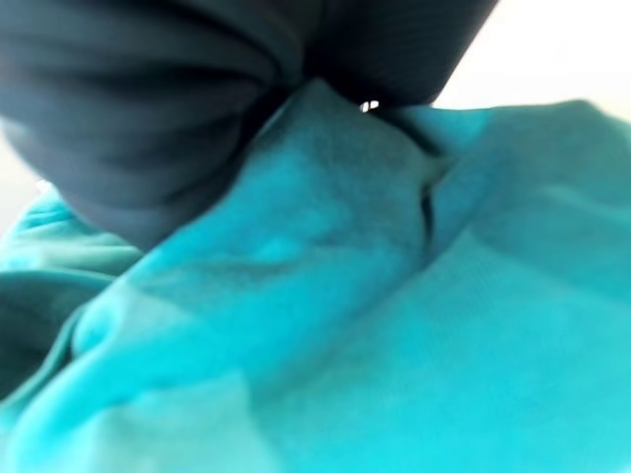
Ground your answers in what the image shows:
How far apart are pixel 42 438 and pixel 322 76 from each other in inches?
4.32

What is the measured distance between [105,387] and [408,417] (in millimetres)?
62

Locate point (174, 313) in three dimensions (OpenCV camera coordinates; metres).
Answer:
(-0.028, 0.014, 0.069)

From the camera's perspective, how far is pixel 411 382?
0.213ft

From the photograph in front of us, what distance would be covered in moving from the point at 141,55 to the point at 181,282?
4.6 cm

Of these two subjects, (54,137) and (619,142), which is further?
(619,142)

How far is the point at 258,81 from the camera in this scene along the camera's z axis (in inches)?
2.76

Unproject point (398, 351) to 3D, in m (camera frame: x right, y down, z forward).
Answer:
(0.022, 0.022, 0.069)

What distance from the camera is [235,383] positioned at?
0.068 meters

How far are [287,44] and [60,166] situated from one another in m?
0.055

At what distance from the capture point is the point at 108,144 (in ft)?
0.201

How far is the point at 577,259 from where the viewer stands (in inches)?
2.90

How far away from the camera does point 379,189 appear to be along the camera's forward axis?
8.3cm

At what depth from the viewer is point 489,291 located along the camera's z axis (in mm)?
72

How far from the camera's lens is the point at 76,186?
0.072 metres

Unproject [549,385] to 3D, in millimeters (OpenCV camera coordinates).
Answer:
(50, 27, 63)

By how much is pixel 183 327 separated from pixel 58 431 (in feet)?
0.106

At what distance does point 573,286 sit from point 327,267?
5.6 centimetres

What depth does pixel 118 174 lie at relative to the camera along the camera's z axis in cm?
6.8
